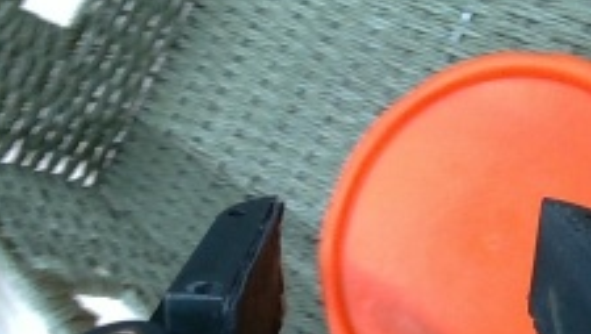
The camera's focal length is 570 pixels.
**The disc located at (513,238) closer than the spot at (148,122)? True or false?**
True.

